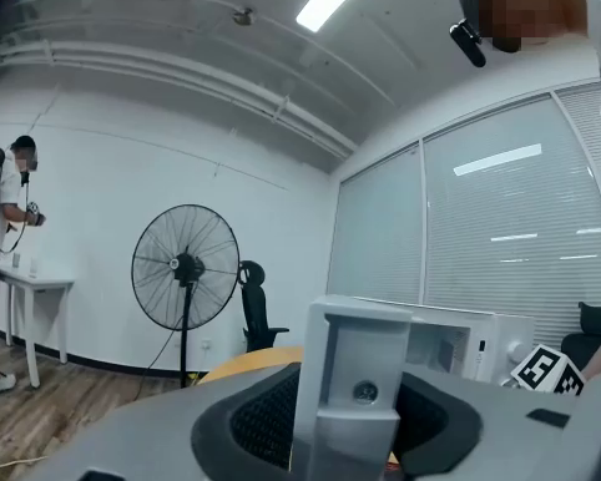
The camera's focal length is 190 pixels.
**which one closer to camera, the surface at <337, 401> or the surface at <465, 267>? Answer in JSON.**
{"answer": "surface at <337, 401>"}

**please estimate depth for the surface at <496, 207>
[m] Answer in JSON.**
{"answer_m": 0.714}

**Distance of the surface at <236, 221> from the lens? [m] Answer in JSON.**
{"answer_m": 1.883}

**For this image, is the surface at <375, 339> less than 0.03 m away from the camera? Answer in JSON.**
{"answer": false}

